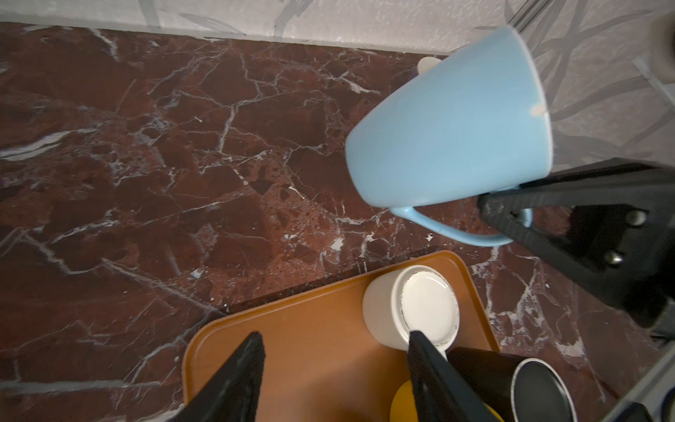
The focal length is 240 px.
[request] To slide the light blue mug to the nearest side edge of the photo, which way should it move, left or right?
[reply] right
[request] Should someone who says the light blue mug appears right of the gripper in the wrist camera view be corrected?
[reply] no
